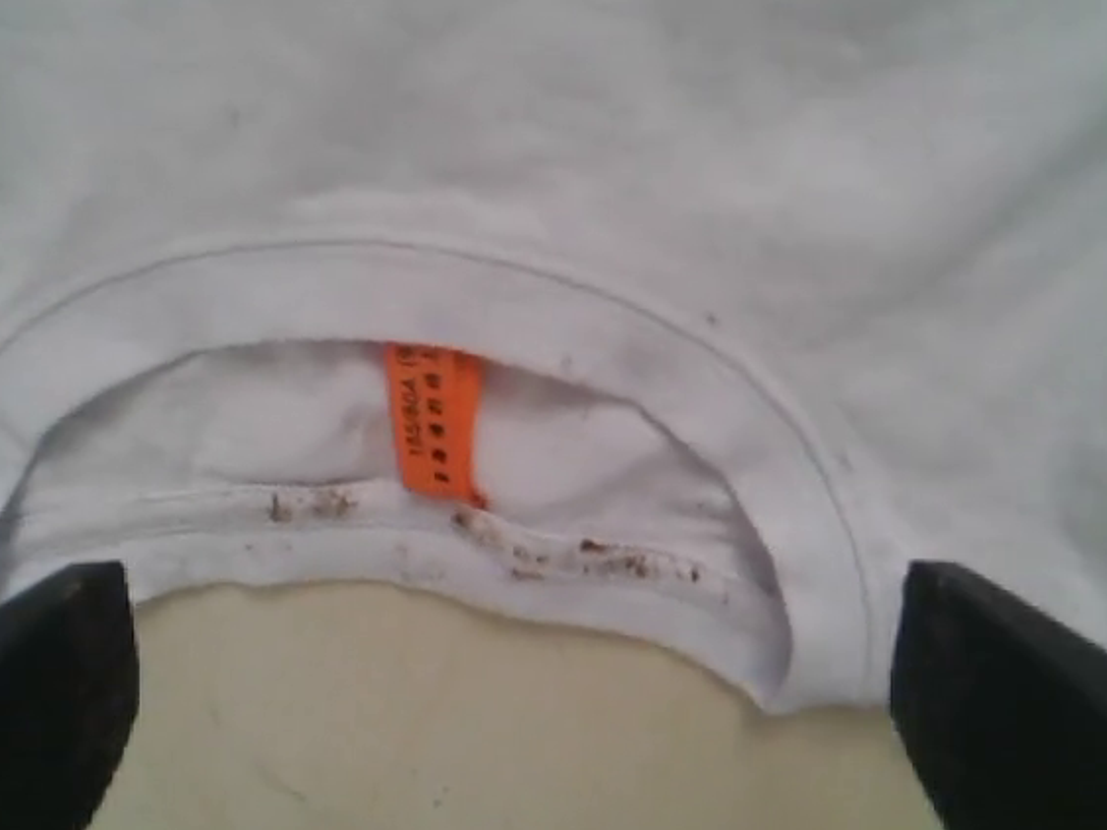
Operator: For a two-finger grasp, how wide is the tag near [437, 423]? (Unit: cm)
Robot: approx. 1.6 centimetres
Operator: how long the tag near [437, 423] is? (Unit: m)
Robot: approx. 0.030 metres
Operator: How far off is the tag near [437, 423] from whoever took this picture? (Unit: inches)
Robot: approx. 7.3 inches
